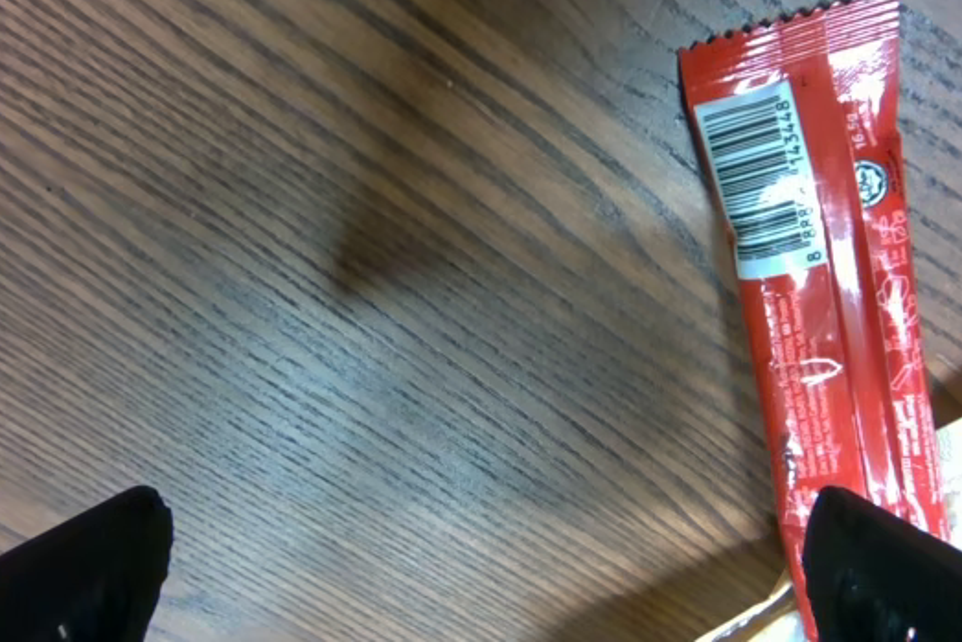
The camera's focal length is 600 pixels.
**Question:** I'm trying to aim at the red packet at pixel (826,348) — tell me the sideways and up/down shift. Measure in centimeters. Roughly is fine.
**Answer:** right: 7, then up: 2

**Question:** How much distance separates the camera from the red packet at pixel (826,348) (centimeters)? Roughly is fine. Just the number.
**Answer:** 12

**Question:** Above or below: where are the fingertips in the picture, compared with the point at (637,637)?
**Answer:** above

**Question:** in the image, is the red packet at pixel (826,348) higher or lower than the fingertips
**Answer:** higher

